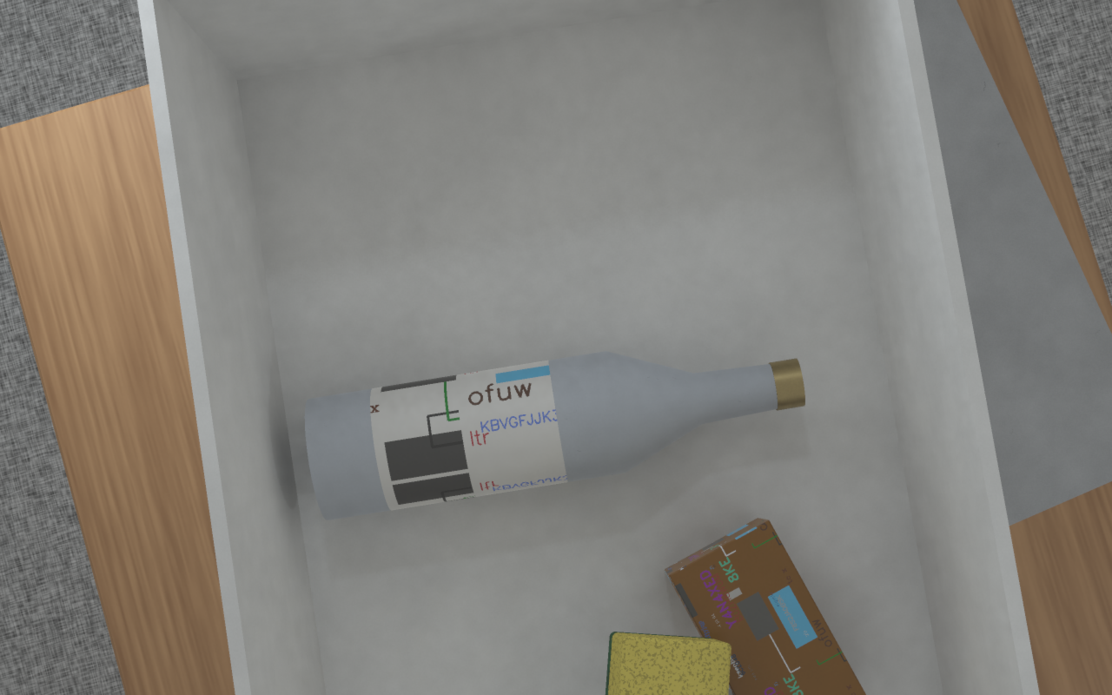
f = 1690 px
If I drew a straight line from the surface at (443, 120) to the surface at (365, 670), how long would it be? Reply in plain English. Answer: My estimate is 0.356 m.
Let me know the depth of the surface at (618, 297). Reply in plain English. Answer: 1.088 m from the camera.
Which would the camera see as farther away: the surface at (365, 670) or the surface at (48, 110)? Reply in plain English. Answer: The surface at (48, 110) lies farther out.
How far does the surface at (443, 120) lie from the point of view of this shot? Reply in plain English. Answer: It's 1.100 m away.
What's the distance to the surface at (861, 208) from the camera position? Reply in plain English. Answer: 1.075 m from the camera.
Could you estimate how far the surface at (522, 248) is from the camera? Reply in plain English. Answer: Its depth is about 1.092 m.
